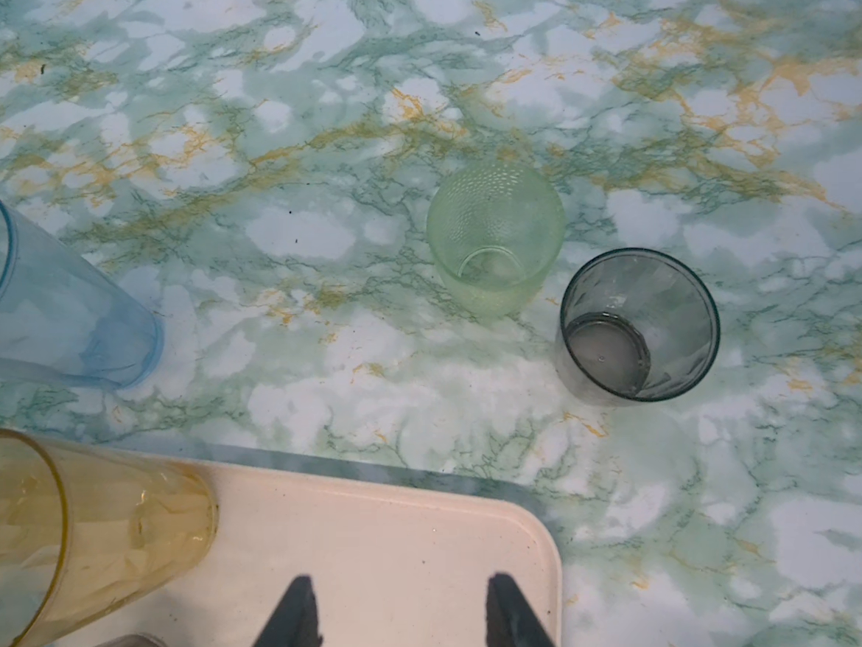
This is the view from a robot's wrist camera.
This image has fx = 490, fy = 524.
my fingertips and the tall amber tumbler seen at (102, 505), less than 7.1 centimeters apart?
No
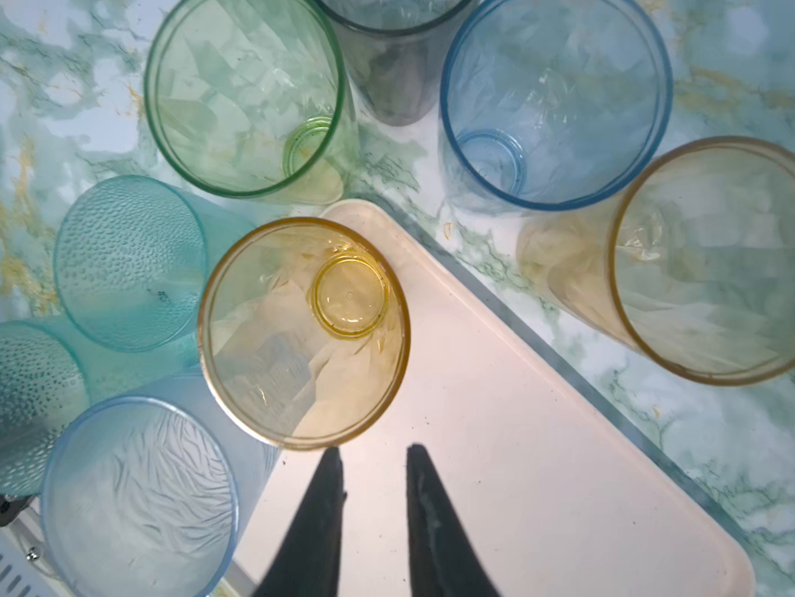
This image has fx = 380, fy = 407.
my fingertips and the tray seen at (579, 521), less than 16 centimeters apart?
No
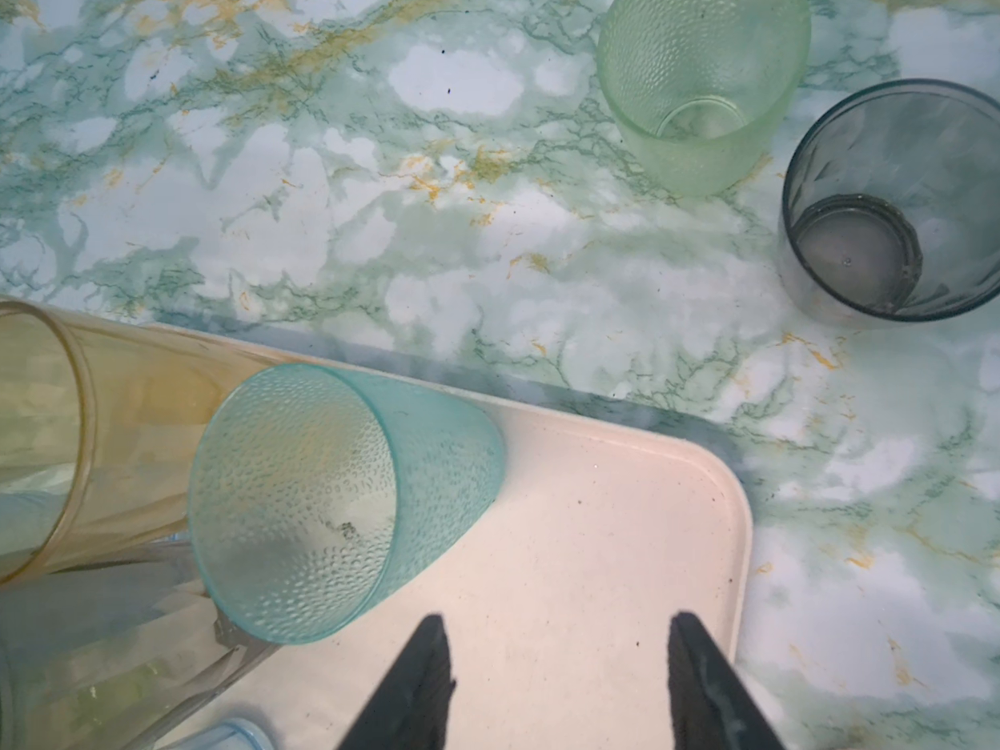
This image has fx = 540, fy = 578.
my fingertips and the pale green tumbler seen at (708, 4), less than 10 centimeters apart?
No
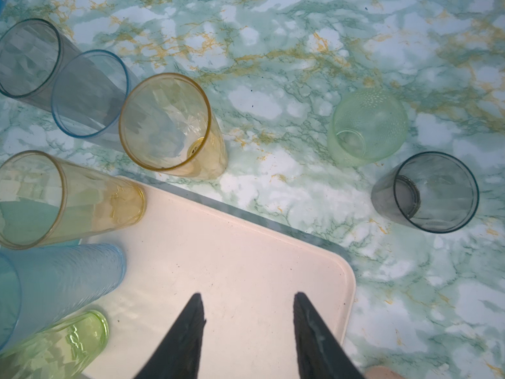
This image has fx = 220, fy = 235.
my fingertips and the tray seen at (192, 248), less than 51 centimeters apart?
Yes
